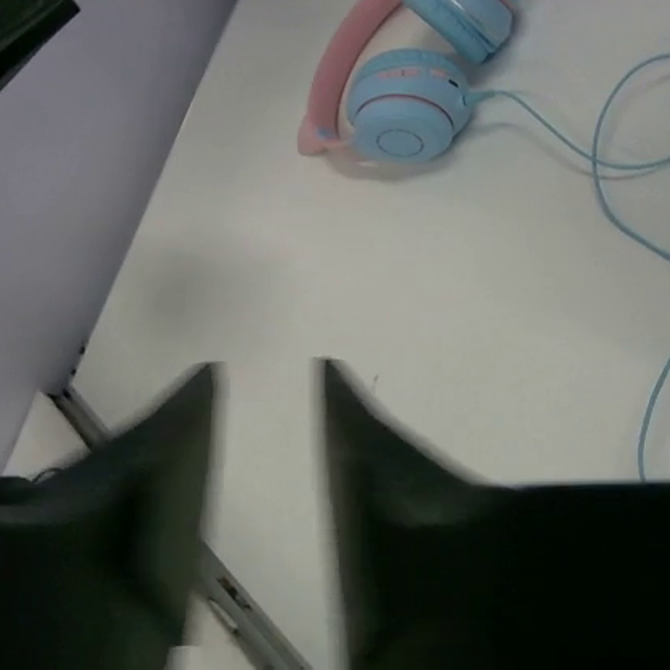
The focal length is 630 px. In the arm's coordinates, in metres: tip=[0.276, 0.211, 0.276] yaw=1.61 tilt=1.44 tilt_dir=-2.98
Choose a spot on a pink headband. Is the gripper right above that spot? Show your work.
Pink headband: pixel (317, 133)
Where the gripper would land: (637, 513)
Error right in the image ≈ -0.164 m
Error up in the image ≈ 0.335 m
Image right, in the arm's axes = (cos(yaw), sin(yaw)) = (cos(1.61), sin(1.61)) = (-0.039, 0.999)
Image up, in the arm's axes = (-sin(yaw), cos(yaw)) = (-0.999, -0.039)
Move = error right × image right + error up × image up = -0.164 × (-0.039, 0.999) + 0.335 × (-0.999, -0.039) = (-0.328, -0.177) m
Goal = tip + move = (0.276, 0.211) + (-0.328, -0.177) = (-0.052, 0.034) m
Distance to move = √((-0.328)² + (-0.177)²) = 0.373 m
Lined up (within 0.02 m)? 0.373 ≥ 0.02, so no
